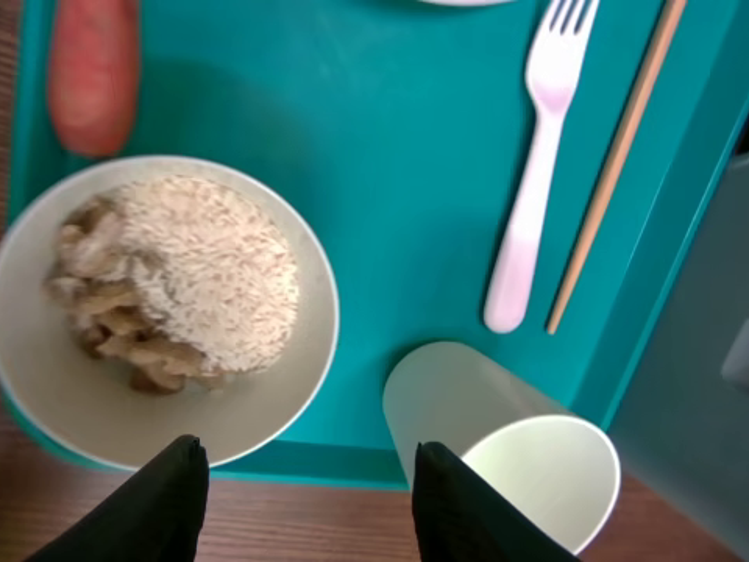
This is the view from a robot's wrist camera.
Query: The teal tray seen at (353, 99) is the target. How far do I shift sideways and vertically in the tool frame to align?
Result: 0.7 inches to the right, 1.9 inches up.
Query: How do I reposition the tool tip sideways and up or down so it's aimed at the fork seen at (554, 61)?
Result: 4.1 inches to the right, 2.5 inches up.
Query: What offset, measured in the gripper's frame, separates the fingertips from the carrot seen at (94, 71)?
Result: 2.8 inches to the left, 2.4 inches up, 4.2 inches forward.
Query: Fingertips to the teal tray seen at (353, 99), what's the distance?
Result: 6.3 inches.
